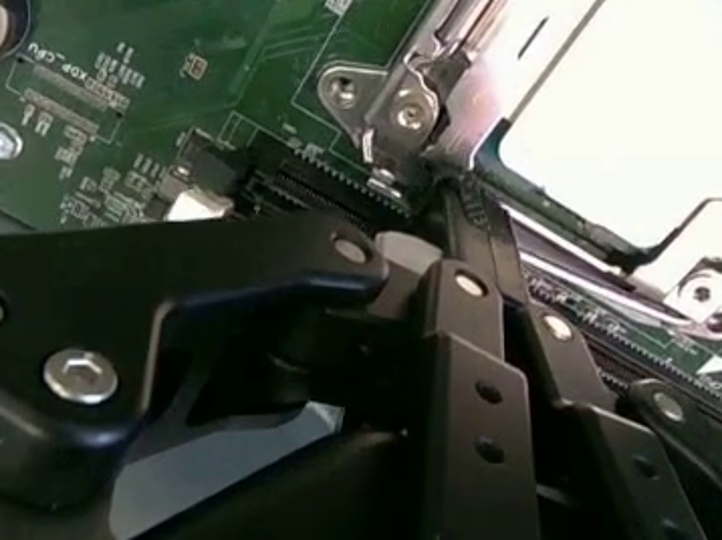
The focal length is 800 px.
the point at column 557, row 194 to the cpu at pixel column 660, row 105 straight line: 0.9 inches.
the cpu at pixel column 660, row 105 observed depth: 5.4 inches.
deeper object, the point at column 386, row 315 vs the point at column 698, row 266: The point at column 698, row 266.
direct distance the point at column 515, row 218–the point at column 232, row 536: 3.9 inches.
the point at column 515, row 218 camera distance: 6.1 inches.
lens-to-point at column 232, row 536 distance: 2.8 inches.
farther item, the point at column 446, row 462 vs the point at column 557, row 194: The point at column 557, row 194.
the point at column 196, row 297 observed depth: 3.6 inches.
